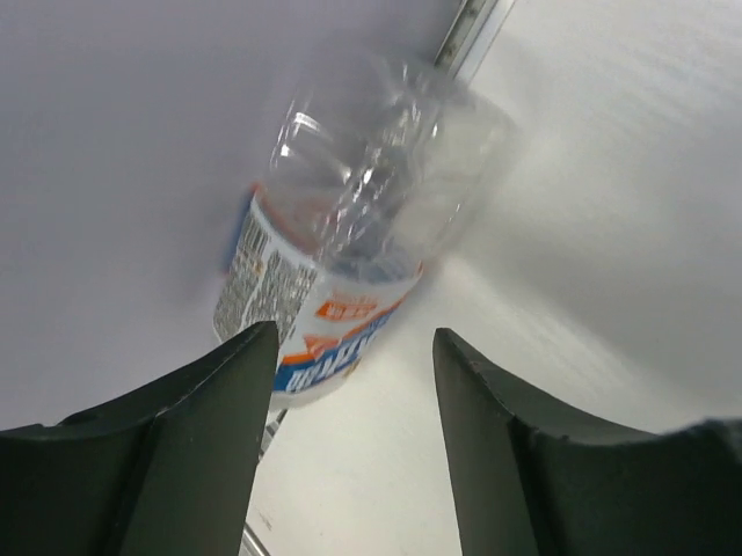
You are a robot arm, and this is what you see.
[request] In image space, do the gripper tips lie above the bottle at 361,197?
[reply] no
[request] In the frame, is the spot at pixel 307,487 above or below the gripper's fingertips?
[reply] below
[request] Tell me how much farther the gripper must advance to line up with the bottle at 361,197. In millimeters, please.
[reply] 77 millimeters
